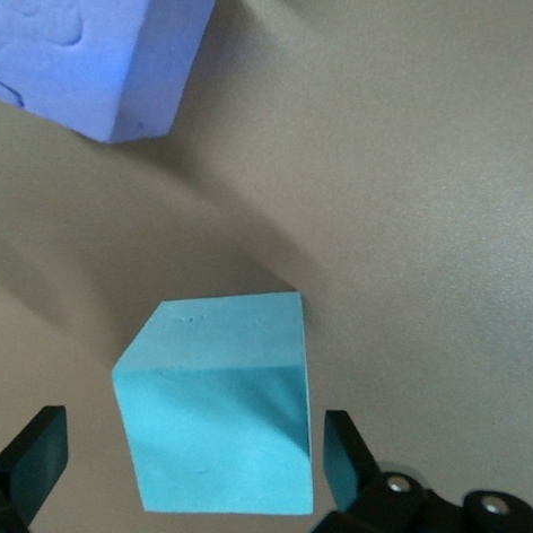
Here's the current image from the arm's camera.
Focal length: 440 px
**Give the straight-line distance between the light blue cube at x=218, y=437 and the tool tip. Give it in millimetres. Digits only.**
26

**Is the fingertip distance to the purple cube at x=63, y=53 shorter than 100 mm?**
no

